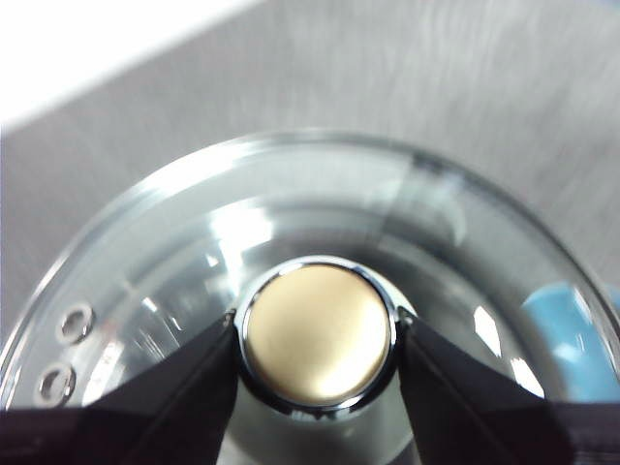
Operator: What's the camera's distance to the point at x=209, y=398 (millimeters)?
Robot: Estimated at 98 millimeters.
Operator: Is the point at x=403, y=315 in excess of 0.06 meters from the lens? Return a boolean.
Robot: true
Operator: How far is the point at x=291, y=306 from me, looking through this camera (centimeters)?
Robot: I'd estimate 11.1 centimeters.
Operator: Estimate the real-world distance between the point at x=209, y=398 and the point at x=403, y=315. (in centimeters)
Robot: About 5.5 centimeters, straight-line.
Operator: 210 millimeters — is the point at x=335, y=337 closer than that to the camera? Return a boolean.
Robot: true
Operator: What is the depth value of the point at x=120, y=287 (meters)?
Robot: Its depth is about 0.180 meters.
